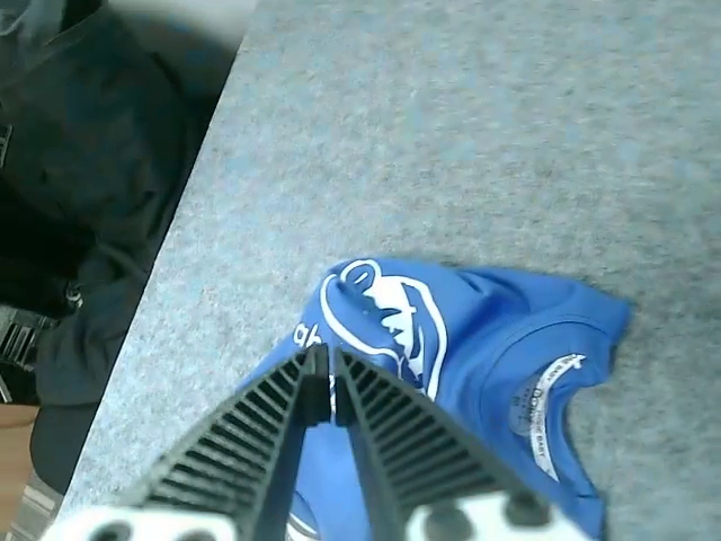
### hey which is further back, the spot at (473, 354) or the spot at (482, 230)
Use a full sentence.
Between the spot at (473, 354) and the spot at (482, 230), the object deeper in the scene is the spot at (482, 230).

### hey which is further back, the spot at (87, 395) or the spot at (62, 291)
Use a full sentence.
Between the spot at (87, 395) and the spot at (62, 291), the object deeper in the scene is the spot at (62, 291).

### hey which is further back, the spot at (12, 469) or the spot at (473, 488)
Use a full sentence.
Between the spot at (12, 469) and the spot at (473, 488), the object deeper in the scene is the spot at (12, 469).

### Determine whether the spot at (89, 23) is positioned at a distance of less than 200 millimeters from the camera. True or false?
False.

